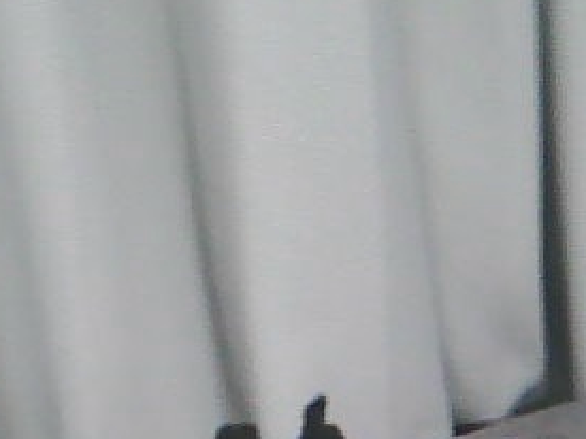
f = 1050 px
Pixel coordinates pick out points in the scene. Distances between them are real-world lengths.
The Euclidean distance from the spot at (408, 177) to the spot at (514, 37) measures 11 cm.
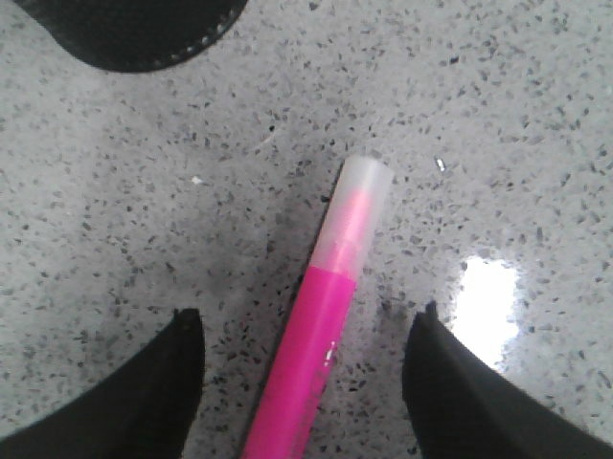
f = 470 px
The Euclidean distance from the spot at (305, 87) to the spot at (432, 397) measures 10 cm.
